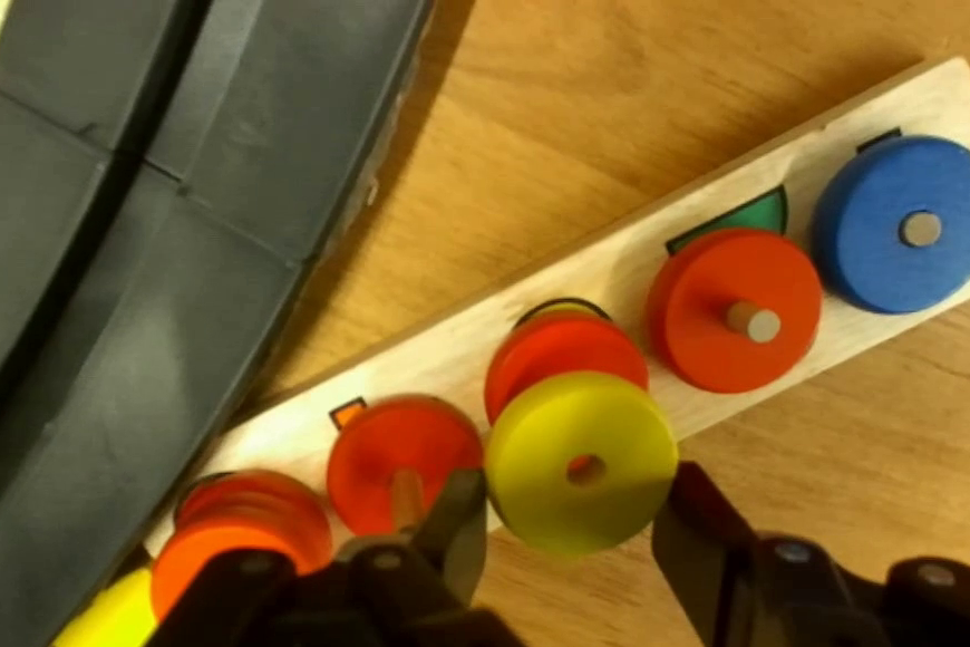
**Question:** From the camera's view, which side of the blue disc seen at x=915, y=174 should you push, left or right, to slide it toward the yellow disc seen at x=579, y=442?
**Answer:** right

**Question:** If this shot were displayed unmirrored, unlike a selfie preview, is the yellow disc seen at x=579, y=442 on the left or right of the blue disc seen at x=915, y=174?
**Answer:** left

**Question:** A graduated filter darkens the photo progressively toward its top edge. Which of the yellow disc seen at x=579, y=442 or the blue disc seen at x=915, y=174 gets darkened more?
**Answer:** the blue disc

